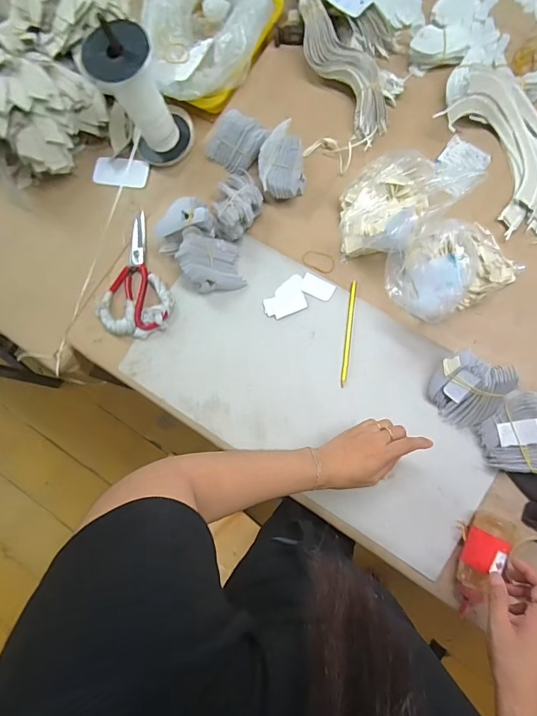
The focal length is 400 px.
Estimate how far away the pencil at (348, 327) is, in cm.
62.6
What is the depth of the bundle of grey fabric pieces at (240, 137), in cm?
66.6
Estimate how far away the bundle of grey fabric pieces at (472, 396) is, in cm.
56.8
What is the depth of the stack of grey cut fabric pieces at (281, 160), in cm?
63.9
